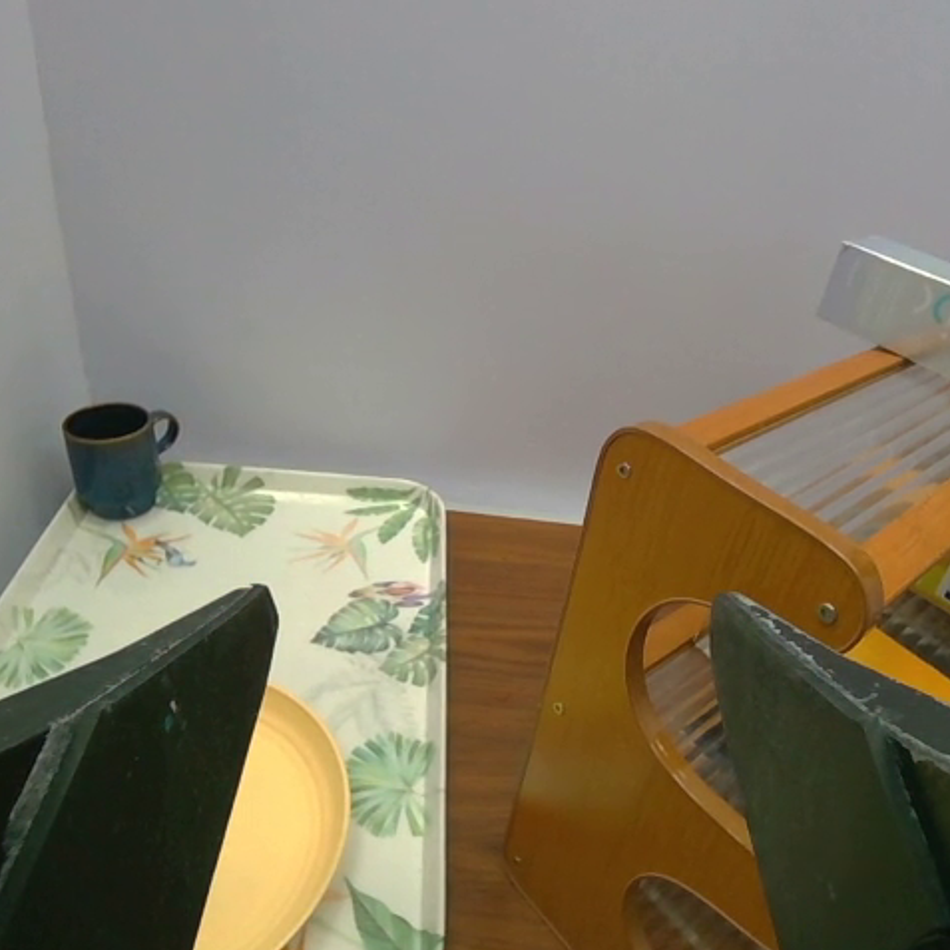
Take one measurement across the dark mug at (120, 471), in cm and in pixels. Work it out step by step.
True span ≈ 9.2 cm
Edges: (120, 405), (120, 518)
Span in pixels = 518 - 405 = 113 px
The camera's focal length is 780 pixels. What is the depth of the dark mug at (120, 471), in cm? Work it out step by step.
Distance from the camera = focal length · true span / span in pixels = 780 · 9.2 / 113 = 63.5 cm
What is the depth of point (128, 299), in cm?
64.4
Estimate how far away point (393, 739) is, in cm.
50.1
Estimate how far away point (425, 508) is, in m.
0.701
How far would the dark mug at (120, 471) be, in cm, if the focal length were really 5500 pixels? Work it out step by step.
Distance from the camera = focal length · true span / span in pixels = 5500 · 9.2 / 113 = 447.8 cm
